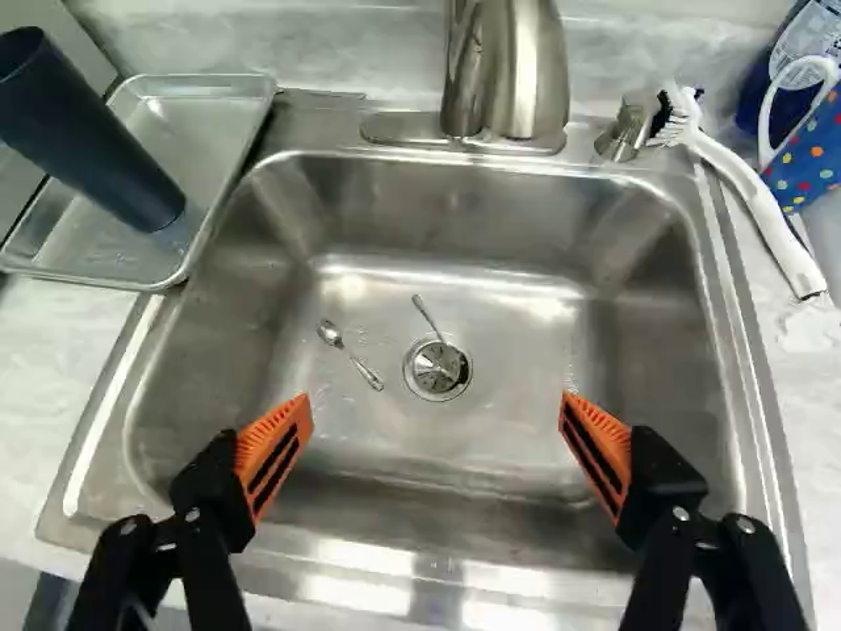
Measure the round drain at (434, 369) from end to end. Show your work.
Real size: about 10.9 cm
Edges: (407, 356), (467, 386)
Apparent size = sqrt((467 - 407)^2 + (386 - 356)^2) = 67 px
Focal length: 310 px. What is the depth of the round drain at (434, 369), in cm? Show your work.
Depth = focal length * real size / apparent size = 310 * 10.9 / 67 = 50.4 cm
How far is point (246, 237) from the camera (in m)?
0.394
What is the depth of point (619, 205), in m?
0.397
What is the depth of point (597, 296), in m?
0.513
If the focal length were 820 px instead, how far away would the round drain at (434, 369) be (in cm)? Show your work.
Depth = focal length * real size / apparent size = 820 * 10.9 / 67 = 133.4 cm
